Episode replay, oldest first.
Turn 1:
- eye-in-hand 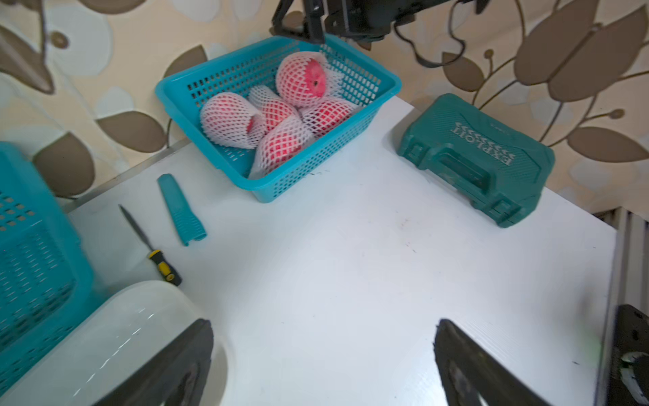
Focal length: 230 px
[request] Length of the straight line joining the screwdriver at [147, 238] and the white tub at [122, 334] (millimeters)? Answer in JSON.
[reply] {"result_mm": 119}
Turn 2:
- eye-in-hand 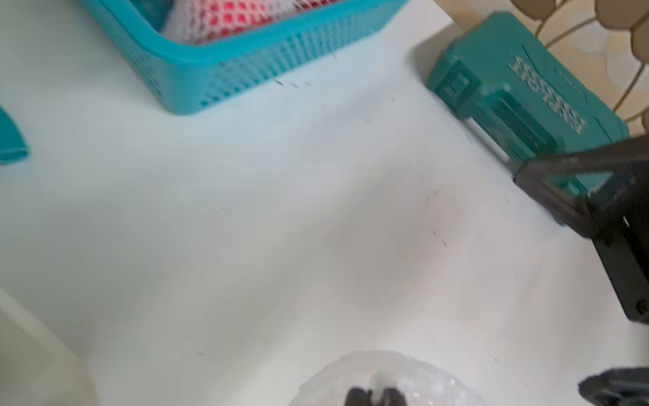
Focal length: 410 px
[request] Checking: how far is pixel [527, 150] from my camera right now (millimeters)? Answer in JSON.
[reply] {"result_mm": 426}
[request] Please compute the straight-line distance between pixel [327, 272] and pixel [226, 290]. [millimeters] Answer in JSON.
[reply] {"result_mm": 76}
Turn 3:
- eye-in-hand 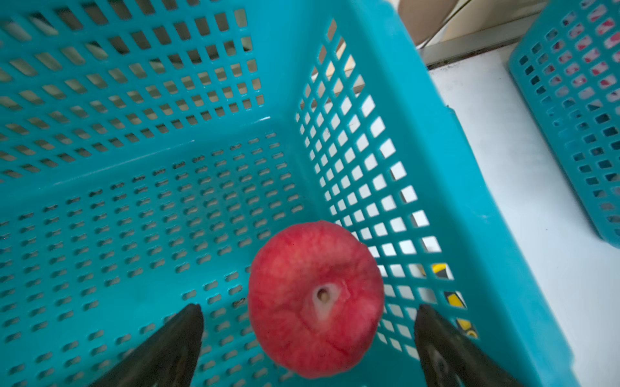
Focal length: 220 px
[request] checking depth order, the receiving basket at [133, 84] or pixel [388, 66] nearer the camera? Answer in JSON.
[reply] {"result": "pixel [388, 66]"}
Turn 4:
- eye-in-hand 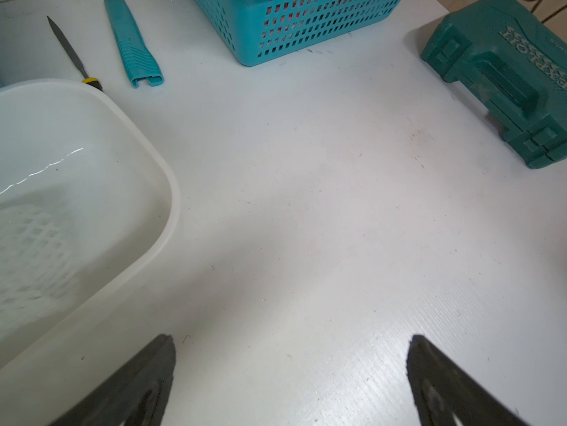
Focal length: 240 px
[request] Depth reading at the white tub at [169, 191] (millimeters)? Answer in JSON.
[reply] {"result_mm": 176}
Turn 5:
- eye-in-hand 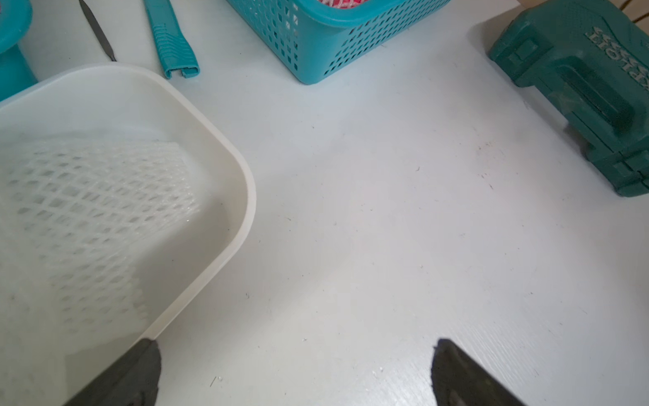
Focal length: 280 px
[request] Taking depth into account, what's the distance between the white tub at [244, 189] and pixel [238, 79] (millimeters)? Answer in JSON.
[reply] {"result_mm": 156}
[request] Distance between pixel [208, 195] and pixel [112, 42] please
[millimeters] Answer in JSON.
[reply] {"result_mm": 183}
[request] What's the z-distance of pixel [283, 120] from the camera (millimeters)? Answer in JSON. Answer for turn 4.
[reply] {"result_mm": 285}
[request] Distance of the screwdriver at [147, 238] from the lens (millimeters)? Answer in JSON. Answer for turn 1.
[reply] {"result_mm": 333}
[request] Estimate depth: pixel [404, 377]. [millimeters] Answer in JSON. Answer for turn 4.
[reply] {"result_mm": 209}
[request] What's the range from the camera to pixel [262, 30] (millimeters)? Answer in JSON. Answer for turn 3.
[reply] {"result_mm": 125}
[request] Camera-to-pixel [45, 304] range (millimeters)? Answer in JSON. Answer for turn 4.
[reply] {"result_mm": 186}
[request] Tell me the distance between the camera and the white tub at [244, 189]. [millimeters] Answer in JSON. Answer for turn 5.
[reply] {"result_mm": 173}
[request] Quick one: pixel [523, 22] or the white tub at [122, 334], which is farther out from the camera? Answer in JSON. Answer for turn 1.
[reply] {"result": "pixel [523, 22]"}
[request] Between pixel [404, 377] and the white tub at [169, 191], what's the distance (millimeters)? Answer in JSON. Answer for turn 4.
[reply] {"result_mm": 246}
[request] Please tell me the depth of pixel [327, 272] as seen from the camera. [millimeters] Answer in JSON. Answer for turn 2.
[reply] {"result_mm": 328}
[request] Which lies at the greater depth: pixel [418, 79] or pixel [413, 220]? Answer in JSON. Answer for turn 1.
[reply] {"result": "pixel [418, 79]"}
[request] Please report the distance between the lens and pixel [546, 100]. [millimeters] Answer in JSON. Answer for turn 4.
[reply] {"result_mm": 293}
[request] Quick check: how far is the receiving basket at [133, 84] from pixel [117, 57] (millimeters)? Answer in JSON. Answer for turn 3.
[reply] {"result_mm": 15}
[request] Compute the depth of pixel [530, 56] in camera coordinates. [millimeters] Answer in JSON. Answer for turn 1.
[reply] {"result_mm": 425}
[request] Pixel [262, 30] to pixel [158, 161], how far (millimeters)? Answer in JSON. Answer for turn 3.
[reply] {"result_mm": 117}
